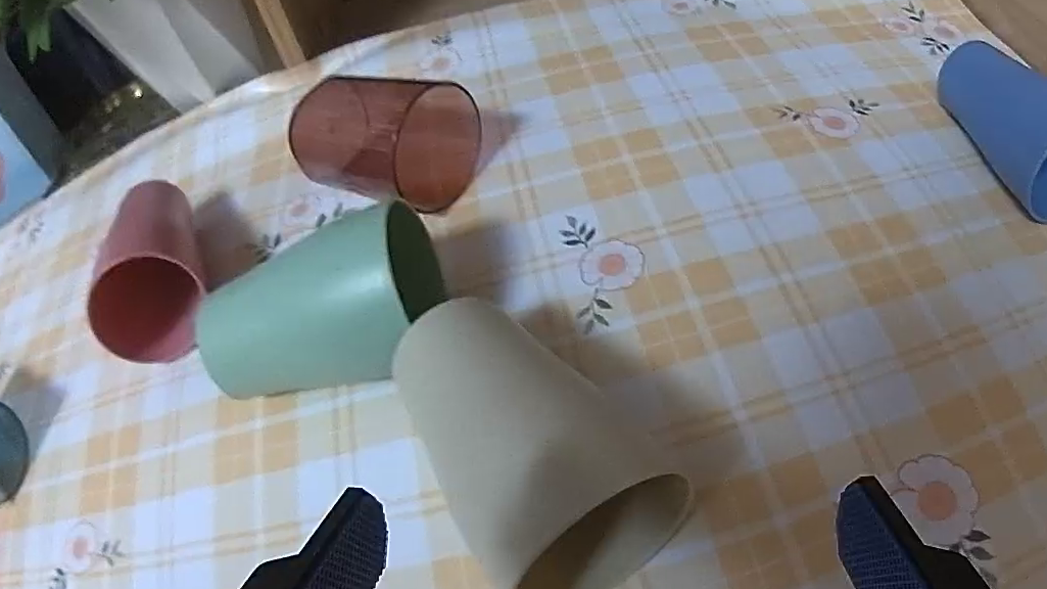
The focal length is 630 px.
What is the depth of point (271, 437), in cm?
26.3
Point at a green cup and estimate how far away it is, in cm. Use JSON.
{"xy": [323, 313], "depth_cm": 22.6}
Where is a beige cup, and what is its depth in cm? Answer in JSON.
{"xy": [562, 498], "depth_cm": 16.6}
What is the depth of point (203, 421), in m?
0.271
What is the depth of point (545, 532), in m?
0.161
